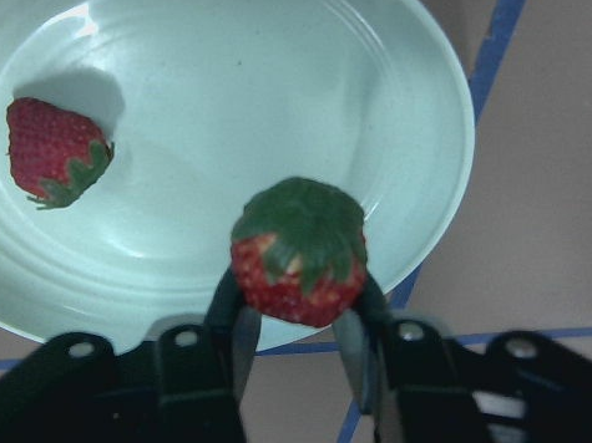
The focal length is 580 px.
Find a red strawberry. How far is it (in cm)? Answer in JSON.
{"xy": [59, 151], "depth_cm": 17.5}
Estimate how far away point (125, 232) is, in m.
0.230
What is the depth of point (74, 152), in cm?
17.6
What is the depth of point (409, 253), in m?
0.231
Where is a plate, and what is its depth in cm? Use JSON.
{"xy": [244, 54], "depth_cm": 18.6}
